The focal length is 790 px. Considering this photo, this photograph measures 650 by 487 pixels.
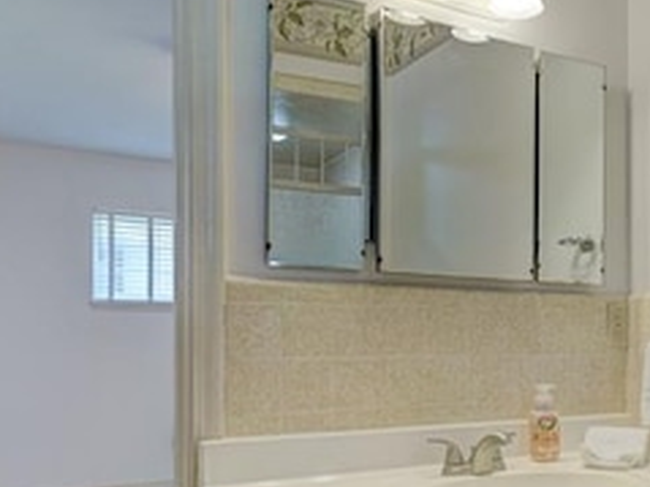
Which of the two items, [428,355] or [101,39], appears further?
[101,39]

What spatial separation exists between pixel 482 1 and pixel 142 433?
4691mm

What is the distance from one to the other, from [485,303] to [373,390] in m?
0.36

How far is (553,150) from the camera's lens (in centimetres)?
191

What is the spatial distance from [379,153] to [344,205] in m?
0.15

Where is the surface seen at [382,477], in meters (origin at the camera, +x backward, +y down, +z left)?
(-1.58, 0.48, -0.12)

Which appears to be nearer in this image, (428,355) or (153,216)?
(428,355)

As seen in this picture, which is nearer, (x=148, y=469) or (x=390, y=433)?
(x=390, y=433)

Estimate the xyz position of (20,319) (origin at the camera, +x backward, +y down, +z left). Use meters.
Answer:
(-5.73, 0.55, 1.93)

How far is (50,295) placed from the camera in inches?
229

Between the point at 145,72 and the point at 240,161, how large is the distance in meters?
2.77

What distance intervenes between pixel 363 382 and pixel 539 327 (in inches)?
19.1

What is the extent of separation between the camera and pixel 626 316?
1.94m

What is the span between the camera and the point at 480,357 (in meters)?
1.79

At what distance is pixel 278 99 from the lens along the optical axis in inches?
65.8

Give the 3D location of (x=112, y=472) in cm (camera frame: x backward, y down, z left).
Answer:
(-577, 162, 143)

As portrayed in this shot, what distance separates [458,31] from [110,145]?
4345mm

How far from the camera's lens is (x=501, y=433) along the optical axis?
1728 millimetres

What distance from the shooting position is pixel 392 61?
5.81 ft

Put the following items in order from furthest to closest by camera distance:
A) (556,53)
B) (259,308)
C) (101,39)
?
(101,39)
(556,53)
(259,308)

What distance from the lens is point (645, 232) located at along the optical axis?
1.93 meters

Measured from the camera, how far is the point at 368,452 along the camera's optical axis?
5.33 feet

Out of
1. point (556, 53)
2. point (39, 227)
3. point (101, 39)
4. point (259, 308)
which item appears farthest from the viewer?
point (39, 227)
